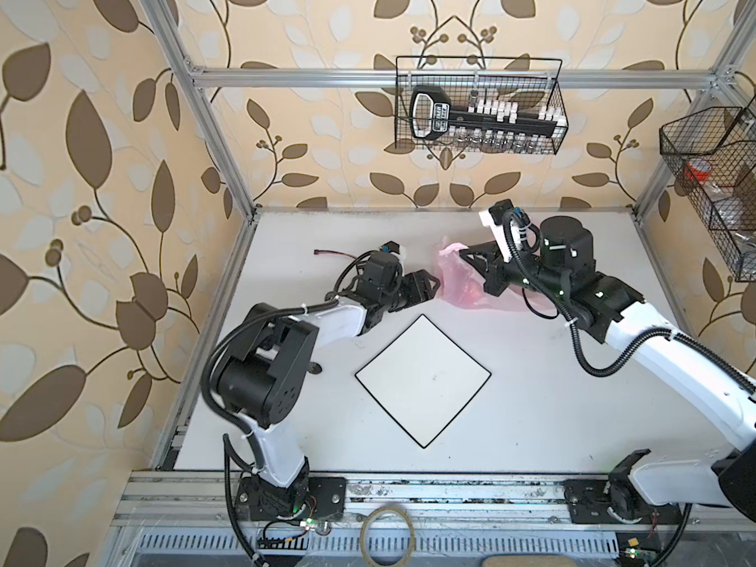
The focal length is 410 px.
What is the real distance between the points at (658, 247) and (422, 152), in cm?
74.2
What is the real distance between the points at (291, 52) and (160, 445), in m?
0.89
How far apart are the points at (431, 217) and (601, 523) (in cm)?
82.9
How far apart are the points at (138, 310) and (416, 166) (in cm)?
73.1
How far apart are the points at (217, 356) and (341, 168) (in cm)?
78.3
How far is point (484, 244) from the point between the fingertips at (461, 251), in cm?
5.3
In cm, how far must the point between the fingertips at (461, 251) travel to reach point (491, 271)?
10.7
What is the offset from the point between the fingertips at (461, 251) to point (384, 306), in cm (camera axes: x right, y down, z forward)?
-13.9, 10.1, 2.4
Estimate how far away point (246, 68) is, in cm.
94.3
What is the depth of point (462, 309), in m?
1.00
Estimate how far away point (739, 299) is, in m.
0.89
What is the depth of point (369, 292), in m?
0.77
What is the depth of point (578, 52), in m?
0.90
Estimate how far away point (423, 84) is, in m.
0.93
